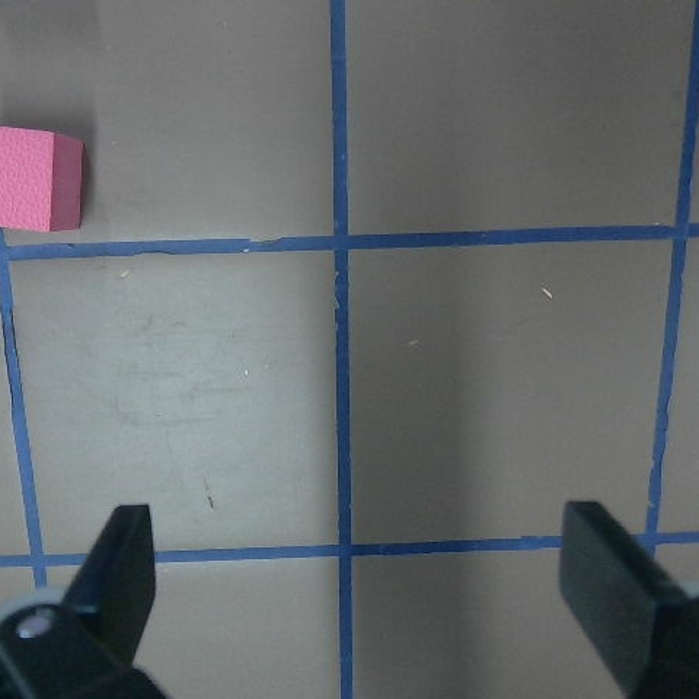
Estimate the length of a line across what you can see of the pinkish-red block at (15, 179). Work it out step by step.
True span ≈ 6.0 cm
Endpoints: (10, 228), (21, 128)
Span in the image = √((21 - 10)² + (228 - 128)²) = 101 px
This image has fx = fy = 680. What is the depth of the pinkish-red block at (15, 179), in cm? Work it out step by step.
Depth = focal length × true span / span in the image = 680 × 6.0 / 101 = 40.4 cm
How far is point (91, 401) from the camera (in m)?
0.508
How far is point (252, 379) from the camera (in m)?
0.506
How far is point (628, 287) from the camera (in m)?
0.493
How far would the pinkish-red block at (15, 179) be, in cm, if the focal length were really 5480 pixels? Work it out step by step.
Depth = focal length × true span / span in the image = 5480 × 6.0 / 101 = 325.5 cm
